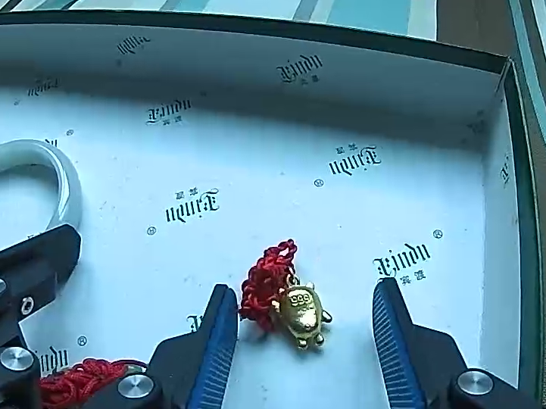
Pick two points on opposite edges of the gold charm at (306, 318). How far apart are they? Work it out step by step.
Real size ≈ 1.8 cm
Opposite edges: (282, 292), (324, 338)
Size in pixels = √((324 - 282)² + (338 - 292)²) = 62 px
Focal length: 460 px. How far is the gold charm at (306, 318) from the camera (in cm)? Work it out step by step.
Depth = focal length · real size / size in pixels = 460 · 1.8 / 62 = 13.4 cm
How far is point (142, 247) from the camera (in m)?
0.147
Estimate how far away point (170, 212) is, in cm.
15.5
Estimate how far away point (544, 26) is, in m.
0.255
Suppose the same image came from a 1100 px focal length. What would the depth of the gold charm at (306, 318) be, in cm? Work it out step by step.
Depth = focal length · real size / size in pixels = 1100 · 1.8 / 62 = 31.9 cm
